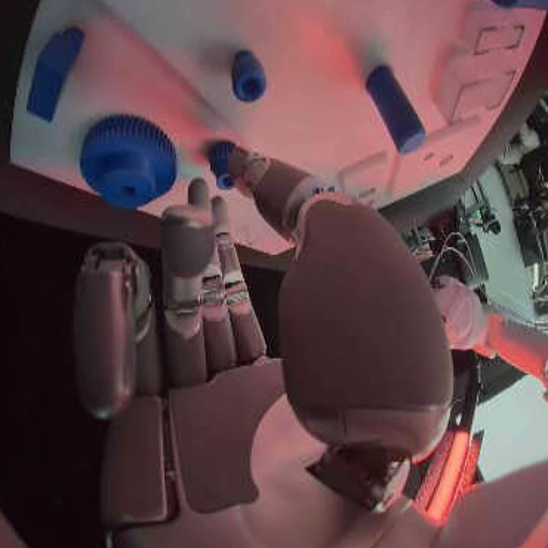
### Depth check: which is nearer the camera, the toothed blue gear at <128, 159> or the short blue peg at <246, 73>? Reply in plain English.
The short blue peg is nearer.

### depth from camera for the longer blue pin at <394, 107>
Reply in plain English.
The camera is 7.6 cm from the longer blue pin at <394, 107>.

### What would a ruler say the short blue peg at <246, 73> is, lengthwise? Reply in plain English.
1.8 cm or so.

